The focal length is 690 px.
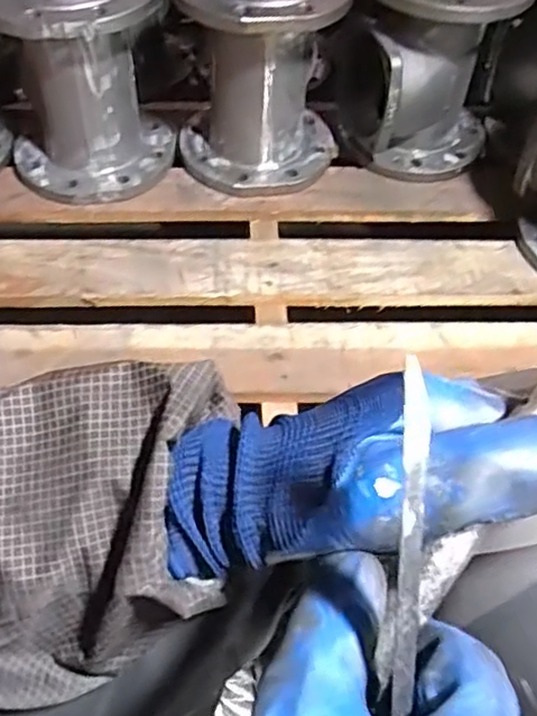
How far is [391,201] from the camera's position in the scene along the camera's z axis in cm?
93.4

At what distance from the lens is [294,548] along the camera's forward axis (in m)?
0.24

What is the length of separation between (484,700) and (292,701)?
0.178 feet

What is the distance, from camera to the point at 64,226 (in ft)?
3.03

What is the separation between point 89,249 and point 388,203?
0.40 metres

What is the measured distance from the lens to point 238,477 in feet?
0.80

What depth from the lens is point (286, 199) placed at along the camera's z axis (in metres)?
0.92

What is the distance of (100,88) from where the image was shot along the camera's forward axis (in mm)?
830

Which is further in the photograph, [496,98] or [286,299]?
[496,98]

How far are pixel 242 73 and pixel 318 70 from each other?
25.4cm

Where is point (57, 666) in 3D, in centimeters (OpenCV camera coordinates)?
(-8.3, 12.1, 27.9)

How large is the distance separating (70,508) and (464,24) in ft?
2.56

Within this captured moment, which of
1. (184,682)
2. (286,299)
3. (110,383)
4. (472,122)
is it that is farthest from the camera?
(472,122)

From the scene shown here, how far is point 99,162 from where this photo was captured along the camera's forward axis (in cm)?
90.6

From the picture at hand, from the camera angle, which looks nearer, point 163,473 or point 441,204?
point 163,473

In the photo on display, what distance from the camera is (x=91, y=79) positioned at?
817 millimetres

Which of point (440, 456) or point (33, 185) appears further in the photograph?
point (33, 185)

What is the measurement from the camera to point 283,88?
2.788 feet

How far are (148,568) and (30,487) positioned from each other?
5.8cm

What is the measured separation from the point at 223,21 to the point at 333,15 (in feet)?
0.40

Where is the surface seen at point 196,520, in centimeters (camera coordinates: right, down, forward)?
(-2.5, 5.7, 24.7)

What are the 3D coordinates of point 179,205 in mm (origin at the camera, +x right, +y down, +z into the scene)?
(-119, -205, 924)

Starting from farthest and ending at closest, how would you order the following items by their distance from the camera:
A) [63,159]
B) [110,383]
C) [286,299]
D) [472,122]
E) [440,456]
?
[472,122], [63,159], [286,299], [110,383], [440,456]
